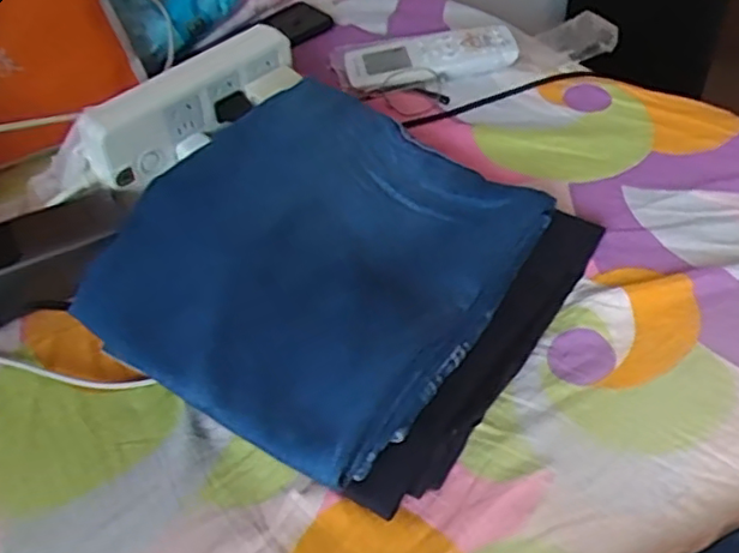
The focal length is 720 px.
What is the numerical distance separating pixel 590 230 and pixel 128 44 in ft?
1.405

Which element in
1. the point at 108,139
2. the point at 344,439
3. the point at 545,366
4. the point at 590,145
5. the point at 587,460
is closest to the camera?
the point at 344,439

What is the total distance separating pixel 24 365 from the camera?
48.4 cm

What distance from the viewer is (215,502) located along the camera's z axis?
416 mm

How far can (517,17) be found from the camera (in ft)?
4.170

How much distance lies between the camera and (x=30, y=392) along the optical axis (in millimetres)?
473

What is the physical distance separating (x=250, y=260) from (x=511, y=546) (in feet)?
0.750

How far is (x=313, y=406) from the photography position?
1.301ft

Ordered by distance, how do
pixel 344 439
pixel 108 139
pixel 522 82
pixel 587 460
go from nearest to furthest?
pixel 344 439
pixel 587 460
pixel 108 139
pixel 522 82

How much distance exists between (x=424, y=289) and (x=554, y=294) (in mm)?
97

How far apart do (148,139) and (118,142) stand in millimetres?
25

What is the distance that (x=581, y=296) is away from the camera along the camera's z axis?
0.490 metres

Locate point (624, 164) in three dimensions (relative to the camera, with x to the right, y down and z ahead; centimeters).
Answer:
(20.2, -8.9, 56.8)

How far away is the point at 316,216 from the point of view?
0.488 m

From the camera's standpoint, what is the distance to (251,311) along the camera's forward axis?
43.5 centimetres

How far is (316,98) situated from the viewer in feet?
1.706

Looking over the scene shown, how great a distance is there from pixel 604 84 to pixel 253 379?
16.60 inches

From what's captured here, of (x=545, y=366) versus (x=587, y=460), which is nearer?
(x=587, y=460)

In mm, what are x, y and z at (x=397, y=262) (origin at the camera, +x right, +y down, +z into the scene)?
(19, -9, 473)

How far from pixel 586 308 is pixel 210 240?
252 millimetres

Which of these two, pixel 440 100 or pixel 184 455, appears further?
pixel 440 100

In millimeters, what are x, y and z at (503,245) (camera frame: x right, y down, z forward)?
(89, -21, 480)

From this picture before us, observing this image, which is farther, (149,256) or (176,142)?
(176,142)
